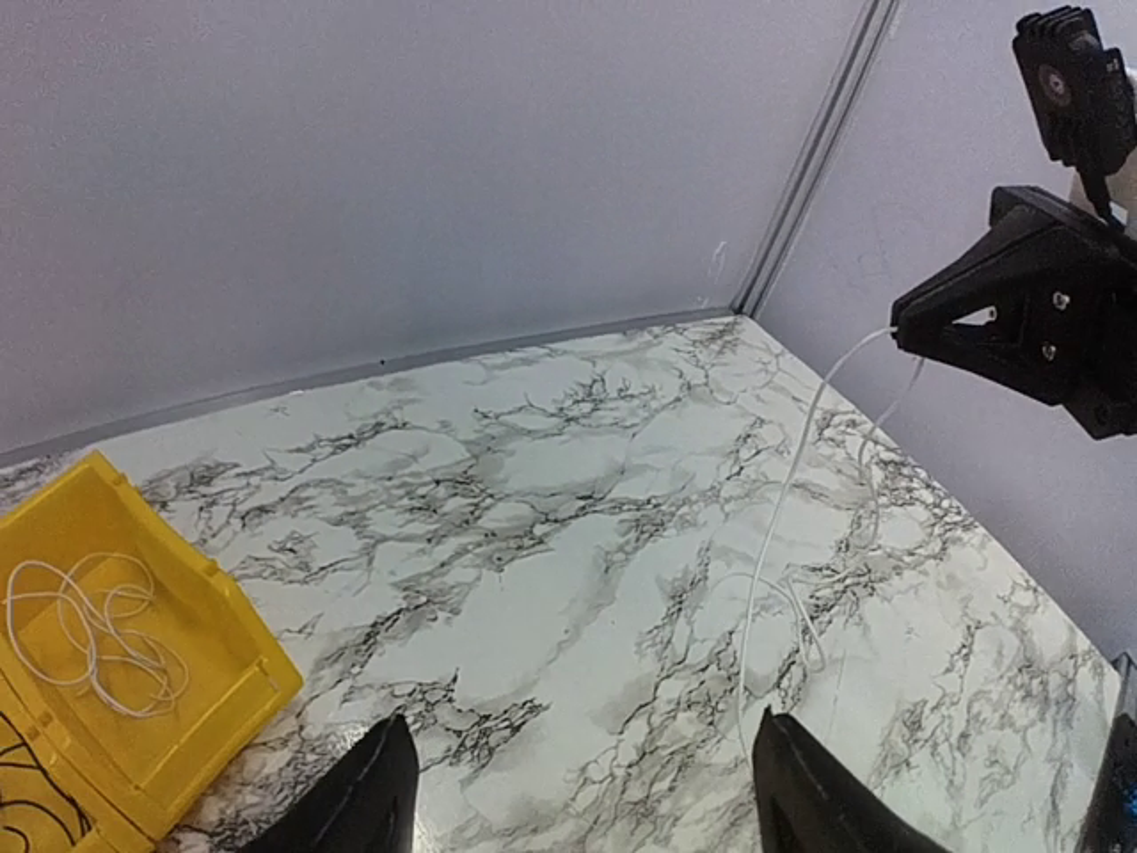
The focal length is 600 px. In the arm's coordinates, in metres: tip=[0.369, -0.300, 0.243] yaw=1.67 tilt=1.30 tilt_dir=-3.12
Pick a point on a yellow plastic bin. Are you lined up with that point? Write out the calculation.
Yellow plastic bin: pixel (226, 631)
Where the gripper would land if lowered vertically: below the image
Gap right in the image ≈ -0.144 m
Gap up in the image ≈ 0.104 m
Image right, in the arm's axes = (cos(yaw), sin(yaw)) = (cos(1.67), sin(1.67)) = (-0.099, 0.995)
Image up, in the arm's axes = (-sin(yaw), cos(yaw)) = (-0.995, -0.099)
Move = gap right * image right + gap up * image up = -0.144 * (-0.099, 0.995) + 0.104 * (-0.995, -0.099) = (-0.089, -0.154) m
New position = tip + move = (0.369, -0.300) + (-0.089, -0.154) = (0.280, -0.454) m
Length of the move = sqrt((-0.089)^2 + (-0.154)^2) = 0.178 m
Lined up (within 0.02 m)? 0.178 >= 0.02, so no
